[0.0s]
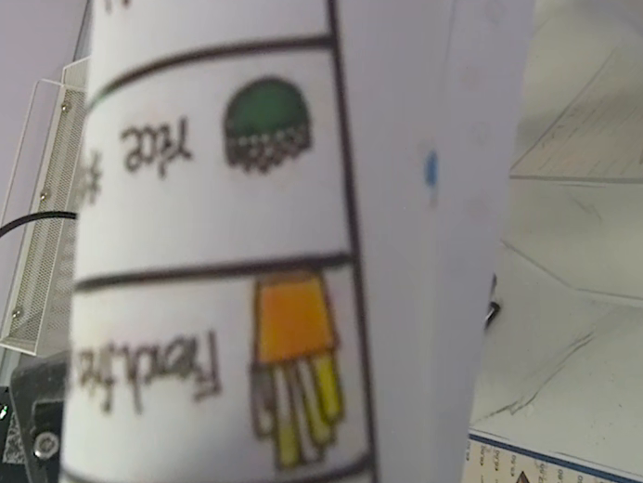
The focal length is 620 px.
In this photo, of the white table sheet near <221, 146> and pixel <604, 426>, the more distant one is pixel <604, 426>.
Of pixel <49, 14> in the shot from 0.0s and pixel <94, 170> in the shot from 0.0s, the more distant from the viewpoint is pixel <49, 14> in the shot from 0.0s.
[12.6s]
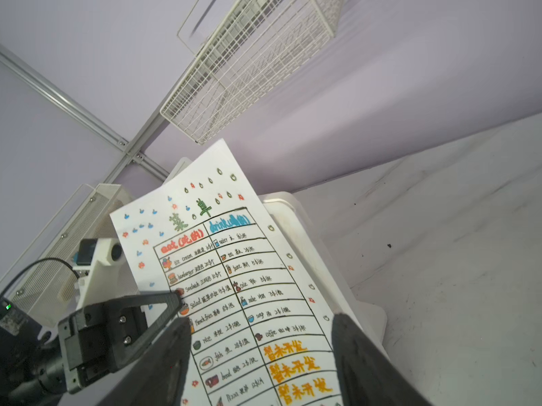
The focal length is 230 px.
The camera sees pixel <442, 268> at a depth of 13.5 inches.
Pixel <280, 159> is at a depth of 24.3 inches.
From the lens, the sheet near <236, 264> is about 9.5 inches away.
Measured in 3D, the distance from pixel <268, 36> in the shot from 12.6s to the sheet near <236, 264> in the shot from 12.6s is 13.8 inches.
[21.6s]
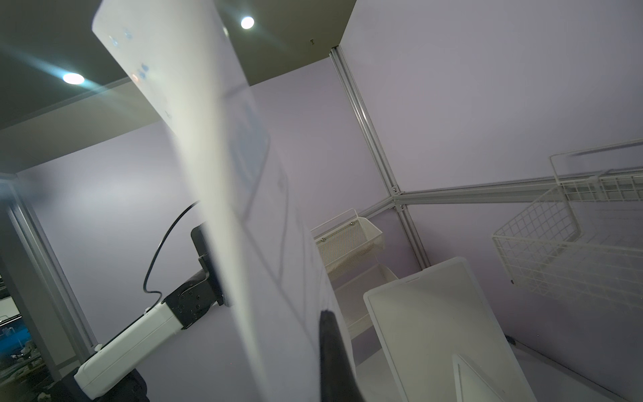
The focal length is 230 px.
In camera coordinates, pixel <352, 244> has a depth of 29.9 inches.
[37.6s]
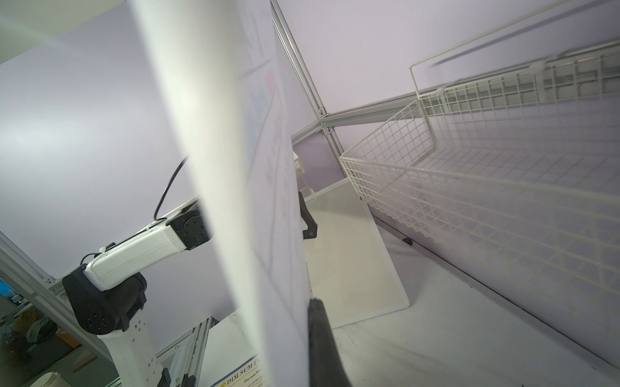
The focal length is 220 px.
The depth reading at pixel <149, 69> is 25.1 inches.
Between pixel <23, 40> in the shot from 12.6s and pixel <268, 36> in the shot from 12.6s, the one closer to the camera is pixel <268, 36> in the shot from 12.6s.
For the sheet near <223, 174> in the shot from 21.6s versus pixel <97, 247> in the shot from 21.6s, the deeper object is pixel <97, 247> in the shot from 21.6s.
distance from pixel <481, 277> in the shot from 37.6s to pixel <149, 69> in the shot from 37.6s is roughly 39.0 inches
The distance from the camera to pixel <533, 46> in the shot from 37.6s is 8.0 inches.
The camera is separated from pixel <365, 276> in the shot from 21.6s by 30.3 inches.
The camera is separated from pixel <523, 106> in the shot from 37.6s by 8.7 inches.
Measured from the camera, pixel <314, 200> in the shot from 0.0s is 2.4 inches away.
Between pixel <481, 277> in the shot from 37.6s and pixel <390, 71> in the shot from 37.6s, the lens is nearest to pixel <390, 71> in the shot from 37.6s.
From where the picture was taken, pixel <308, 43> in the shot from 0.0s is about 2.4 inches away.
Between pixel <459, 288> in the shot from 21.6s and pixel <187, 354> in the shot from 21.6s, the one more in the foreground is pixel <459, 288> in the shot from 21.6s.
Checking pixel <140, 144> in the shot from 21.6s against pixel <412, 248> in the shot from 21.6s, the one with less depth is pixel <140, 144> in the shot from 21.6s.
